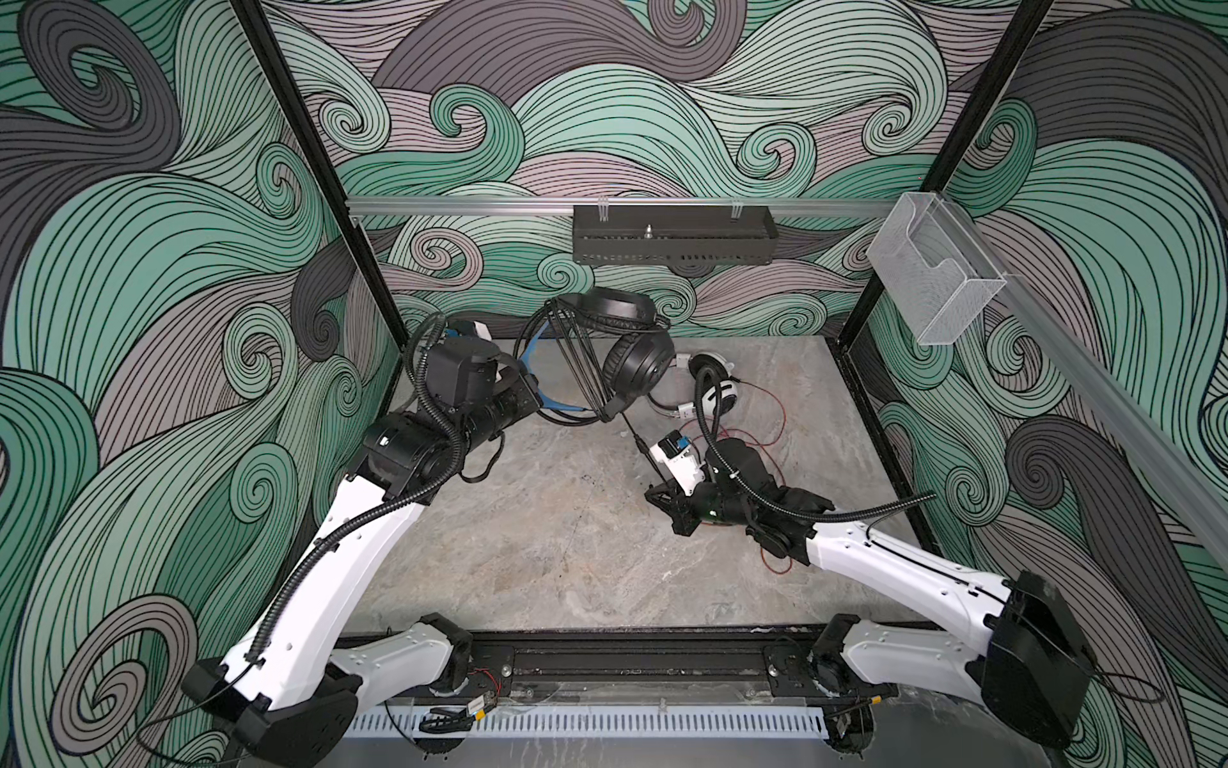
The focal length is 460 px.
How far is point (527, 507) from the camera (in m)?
0.939
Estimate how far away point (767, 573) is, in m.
0.859
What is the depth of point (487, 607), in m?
0.816
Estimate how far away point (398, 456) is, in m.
0.420
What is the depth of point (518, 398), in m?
0.581
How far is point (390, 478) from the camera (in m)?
0.414
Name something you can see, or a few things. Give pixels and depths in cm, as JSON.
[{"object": "black base rail", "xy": [795, 655], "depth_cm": 76.2}]
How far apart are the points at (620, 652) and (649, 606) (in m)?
0.087
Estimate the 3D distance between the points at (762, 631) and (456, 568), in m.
0.558
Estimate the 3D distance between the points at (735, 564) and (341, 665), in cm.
64.9
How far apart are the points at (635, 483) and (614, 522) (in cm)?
9.6
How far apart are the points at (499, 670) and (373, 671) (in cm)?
30.1
